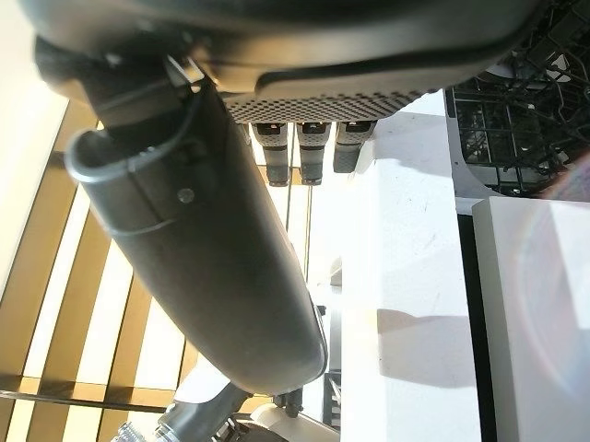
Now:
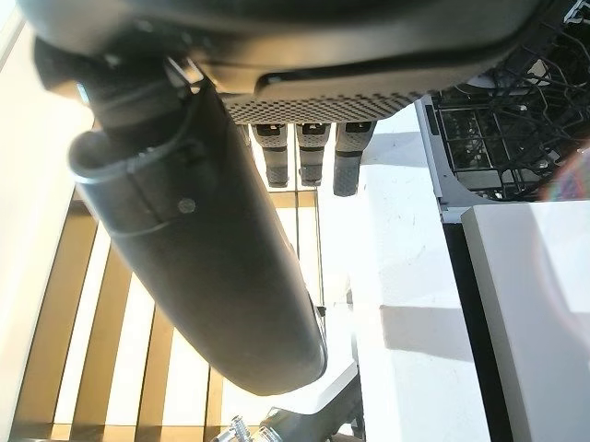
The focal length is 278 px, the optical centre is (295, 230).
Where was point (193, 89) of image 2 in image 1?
on the gripper
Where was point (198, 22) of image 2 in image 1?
on the gripper
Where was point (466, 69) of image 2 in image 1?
on the gripper
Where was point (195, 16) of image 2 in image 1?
on the gripper
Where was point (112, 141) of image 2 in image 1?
on the gripper
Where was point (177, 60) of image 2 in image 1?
on the gripper
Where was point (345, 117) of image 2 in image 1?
on the gripper
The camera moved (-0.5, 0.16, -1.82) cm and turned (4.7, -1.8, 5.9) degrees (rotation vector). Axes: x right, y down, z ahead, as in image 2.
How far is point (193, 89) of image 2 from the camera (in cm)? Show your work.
Same point in image 1: it moves with the camera, so can't triangulate
Depth by eye ≈ 4.9 cm
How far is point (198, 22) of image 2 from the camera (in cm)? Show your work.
Same point in image 1: it moves with the camera, so can't triangulate
Depth by eye ≈ 4.1 cm
